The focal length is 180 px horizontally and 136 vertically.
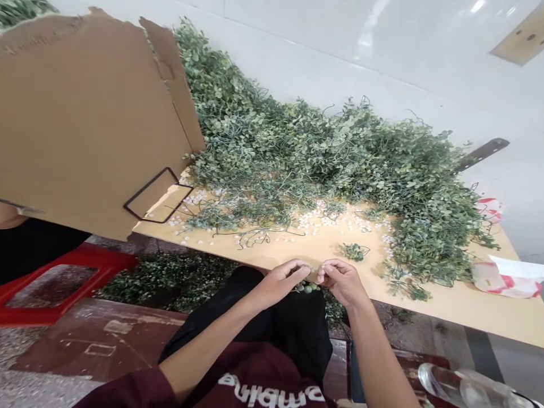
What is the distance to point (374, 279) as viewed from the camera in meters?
0.422

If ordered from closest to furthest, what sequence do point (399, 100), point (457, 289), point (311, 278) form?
point (311, 278) < point (457, 289) < point (399, 100)

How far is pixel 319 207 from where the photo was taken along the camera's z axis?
1.744 ft

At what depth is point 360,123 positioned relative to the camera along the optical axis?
1.598 feet

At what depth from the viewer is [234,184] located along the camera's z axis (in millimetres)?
528

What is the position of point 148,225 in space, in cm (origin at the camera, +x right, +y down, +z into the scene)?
(-27.7, 6.6, 45.9)

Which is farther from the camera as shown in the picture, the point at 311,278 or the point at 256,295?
the point at 311,278

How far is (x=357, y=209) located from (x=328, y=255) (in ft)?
0.762

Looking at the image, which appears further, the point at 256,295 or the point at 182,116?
the point at 182,116

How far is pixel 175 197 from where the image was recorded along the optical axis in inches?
20.11

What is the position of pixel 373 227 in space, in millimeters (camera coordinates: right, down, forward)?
(315, 95, 516)

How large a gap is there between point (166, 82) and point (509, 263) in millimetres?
964

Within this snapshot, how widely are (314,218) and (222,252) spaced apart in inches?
10.36

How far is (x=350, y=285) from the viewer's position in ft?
1.094

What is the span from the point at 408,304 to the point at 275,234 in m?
0.394

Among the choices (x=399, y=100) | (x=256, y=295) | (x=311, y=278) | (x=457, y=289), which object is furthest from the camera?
(x=399, y=100)

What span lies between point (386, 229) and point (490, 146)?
0.474m

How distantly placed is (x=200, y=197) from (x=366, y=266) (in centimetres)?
50.7

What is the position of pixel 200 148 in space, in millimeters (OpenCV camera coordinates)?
(-190, -202, 528)

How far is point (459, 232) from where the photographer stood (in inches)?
18.72

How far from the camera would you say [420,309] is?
0.383 metres

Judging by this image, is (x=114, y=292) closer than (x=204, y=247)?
No

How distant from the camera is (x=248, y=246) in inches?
17.07
